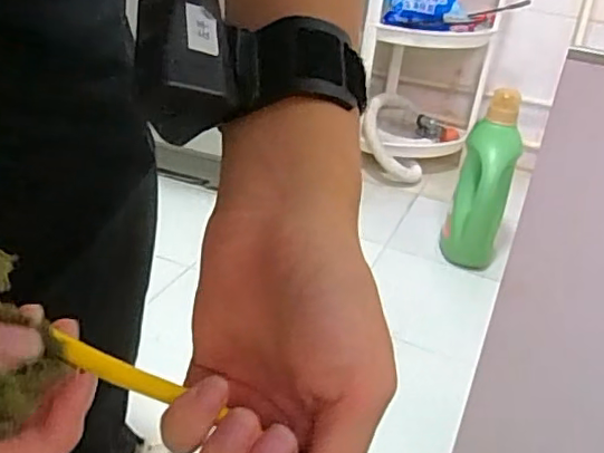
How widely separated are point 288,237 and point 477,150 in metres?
1.158

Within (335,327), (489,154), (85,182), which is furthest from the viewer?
(489,154)

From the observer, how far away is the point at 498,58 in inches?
70.63

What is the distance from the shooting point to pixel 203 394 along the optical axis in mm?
225

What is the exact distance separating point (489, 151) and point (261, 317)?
1.165m

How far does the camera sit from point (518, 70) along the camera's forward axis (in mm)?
1836

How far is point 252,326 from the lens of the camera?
23.6 cm

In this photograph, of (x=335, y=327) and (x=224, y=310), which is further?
(x=224, y=310)

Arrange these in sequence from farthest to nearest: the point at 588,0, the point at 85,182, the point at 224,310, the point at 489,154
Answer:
the point at 588,0 > the point at 489,154 > the point at 85,182 > the point at 224,310

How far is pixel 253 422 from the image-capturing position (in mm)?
223

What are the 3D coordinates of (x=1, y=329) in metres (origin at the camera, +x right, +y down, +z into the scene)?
(-0.108, 0.037, 0.229)

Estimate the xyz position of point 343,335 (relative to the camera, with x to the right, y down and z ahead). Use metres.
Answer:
(0.014, 0.037, 0.215)

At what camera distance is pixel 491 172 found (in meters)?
1.305

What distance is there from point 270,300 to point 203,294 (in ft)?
0.121

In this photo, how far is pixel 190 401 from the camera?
226mm

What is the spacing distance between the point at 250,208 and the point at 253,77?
0.055 metres

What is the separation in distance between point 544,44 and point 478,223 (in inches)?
29.93

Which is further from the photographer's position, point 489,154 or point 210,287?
point 489,154

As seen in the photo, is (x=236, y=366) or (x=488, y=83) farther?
(x=488, y=83)

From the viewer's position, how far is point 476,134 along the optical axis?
132.1 cm

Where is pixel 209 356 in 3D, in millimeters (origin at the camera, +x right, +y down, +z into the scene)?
(-37, 52, 255)

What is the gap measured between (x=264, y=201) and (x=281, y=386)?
71 millimetres

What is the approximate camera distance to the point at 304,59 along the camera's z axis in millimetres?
256
